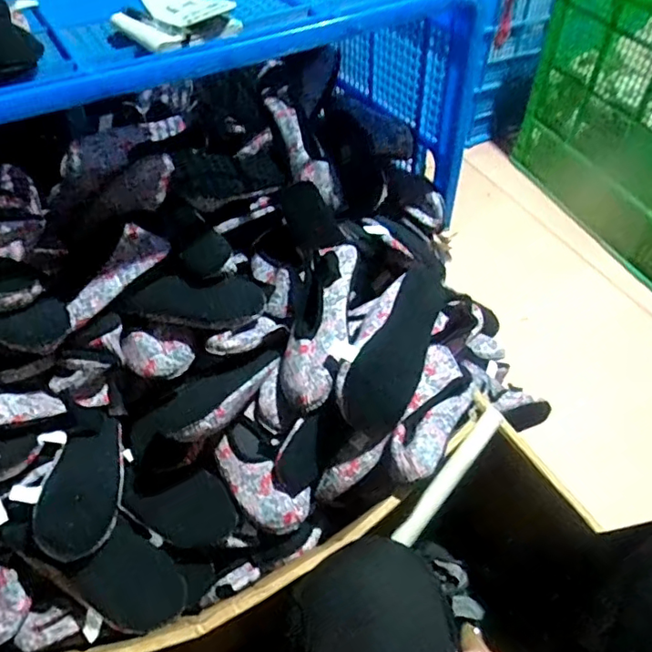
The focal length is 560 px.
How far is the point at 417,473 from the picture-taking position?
64.5 centimetres

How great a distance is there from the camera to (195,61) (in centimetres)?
62.3

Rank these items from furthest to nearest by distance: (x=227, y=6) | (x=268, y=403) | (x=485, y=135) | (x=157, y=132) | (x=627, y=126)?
(x=485, y=135), (x=627, y=126), (x=157, y=132), (x=268, y=403), (x=227, y=6)

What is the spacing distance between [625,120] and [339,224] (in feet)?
3.699

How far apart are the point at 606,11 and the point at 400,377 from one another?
4.588 ft

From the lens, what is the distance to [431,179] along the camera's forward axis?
1019mm

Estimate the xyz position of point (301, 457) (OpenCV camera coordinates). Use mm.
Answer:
(-30, 166, 700)

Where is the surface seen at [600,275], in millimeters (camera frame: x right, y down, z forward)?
(723, -133, 1465)

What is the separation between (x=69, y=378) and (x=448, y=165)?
0.689 metres

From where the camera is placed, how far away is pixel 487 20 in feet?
5.858

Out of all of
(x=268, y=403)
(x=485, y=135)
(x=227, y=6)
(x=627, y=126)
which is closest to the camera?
(x=227, y=6)

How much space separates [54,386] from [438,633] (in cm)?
54.7

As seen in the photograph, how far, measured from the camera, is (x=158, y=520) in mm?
704

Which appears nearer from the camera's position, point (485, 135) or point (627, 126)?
point (627, 126)

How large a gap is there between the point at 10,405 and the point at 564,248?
56.52 inches

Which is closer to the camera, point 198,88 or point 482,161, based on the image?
point 198,88

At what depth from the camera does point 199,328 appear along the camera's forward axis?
0.771 metres

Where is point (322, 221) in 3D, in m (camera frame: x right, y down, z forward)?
(-0.005, -0.164, 0.875)

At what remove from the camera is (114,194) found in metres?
0.823

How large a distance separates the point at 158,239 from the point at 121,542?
407 millimetres

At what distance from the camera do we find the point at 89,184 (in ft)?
2.663

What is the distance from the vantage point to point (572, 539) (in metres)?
0.705
